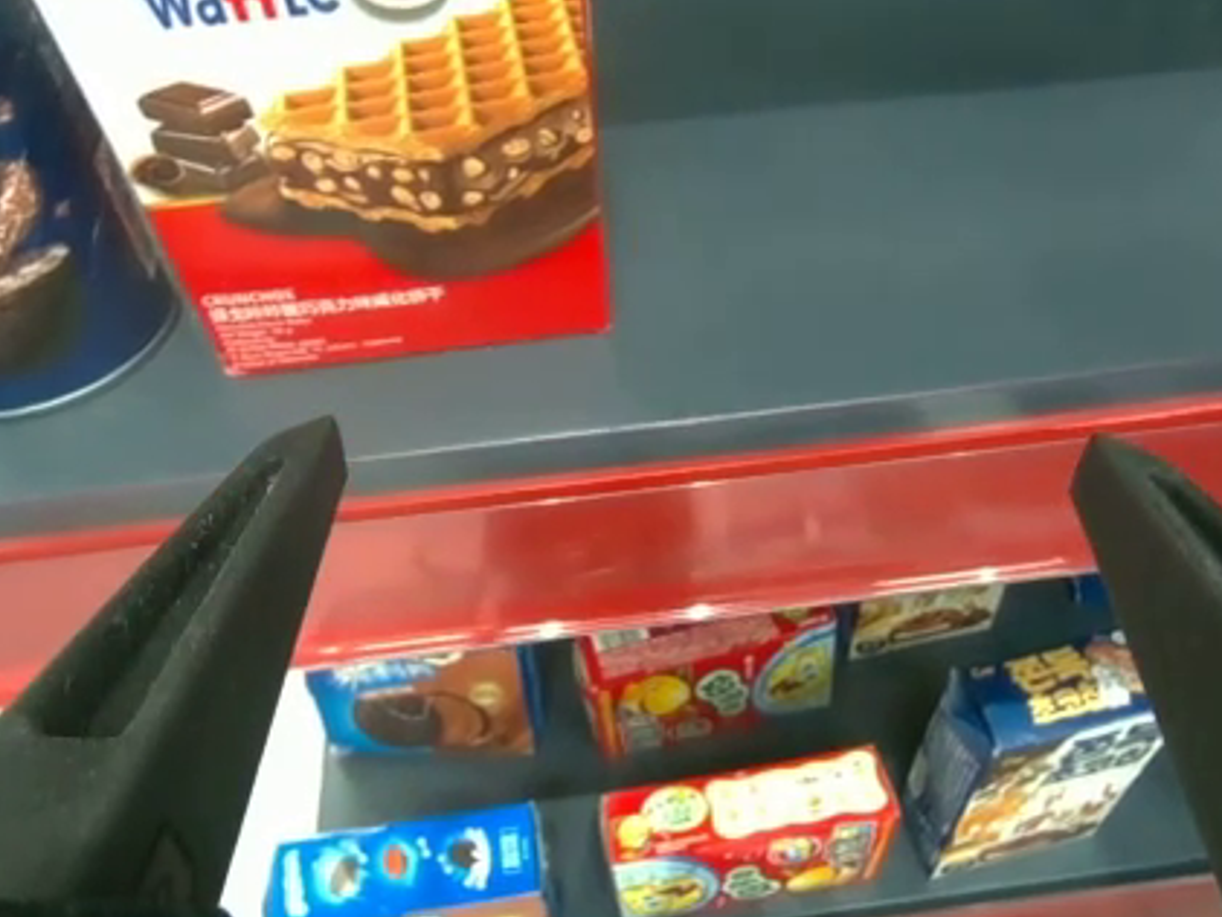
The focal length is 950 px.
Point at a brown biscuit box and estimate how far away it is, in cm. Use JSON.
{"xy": [448, 703], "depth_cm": 51.2}
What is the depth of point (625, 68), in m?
0.283
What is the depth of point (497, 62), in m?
0.170
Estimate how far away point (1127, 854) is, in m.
0.484
